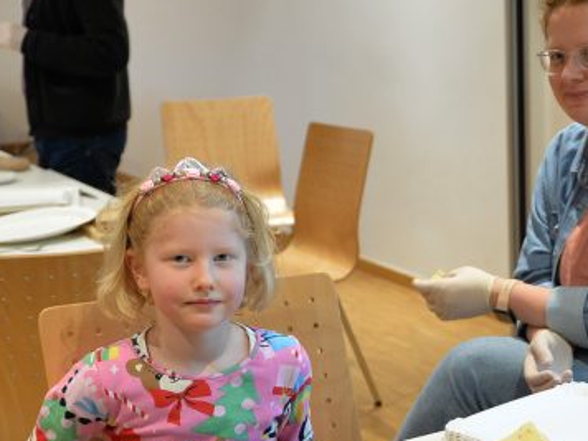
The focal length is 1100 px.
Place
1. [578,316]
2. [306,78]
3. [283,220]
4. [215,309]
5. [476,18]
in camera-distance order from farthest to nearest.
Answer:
1. [306,78]
2. [476,18]
3. [283,220]
4. [578,316]
5. [215,309]

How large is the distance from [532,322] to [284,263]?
1.67 meters

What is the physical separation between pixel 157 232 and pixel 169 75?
593 centimetres

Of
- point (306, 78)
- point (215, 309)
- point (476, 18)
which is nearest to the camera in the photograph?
point (215, 309)

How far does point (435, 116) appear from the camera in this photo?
15.1ft

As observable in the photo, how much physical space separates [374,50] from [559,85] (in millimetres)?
3127

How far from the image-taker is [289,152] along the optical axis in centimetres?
591

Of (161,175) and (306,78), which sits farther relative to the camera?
(306,78)

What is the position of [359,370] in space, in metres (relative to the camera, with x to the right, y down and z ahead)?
(0.24, 0.55, 4.00)

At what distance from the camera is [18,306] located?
2.12 m

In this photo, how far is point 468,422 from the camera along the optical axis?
53.7 inches

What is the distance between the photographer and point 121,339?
5.52 feet

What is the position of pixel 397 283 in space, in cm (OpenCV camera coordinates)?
(48, 29, 509)

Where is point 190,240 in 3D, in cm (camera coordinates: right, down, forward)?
(-14, 3, 148)

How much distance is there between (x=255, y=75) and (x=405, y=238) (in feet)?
5.34

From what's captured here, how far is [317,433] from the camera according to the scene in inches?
72.4

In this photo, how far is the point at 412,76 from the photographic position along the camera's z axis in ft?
15.5

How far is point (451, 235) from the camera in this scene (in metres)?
4.61

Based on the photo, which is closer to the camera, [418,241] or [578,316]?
[578,316]

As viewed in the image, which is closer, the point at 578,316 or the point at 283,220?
the point at 578,316

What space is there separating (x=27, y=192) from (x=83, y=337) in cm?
152

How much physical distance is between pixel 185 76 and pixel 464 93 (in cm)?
302

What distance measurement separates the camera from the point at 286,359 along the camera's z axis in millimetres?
1572
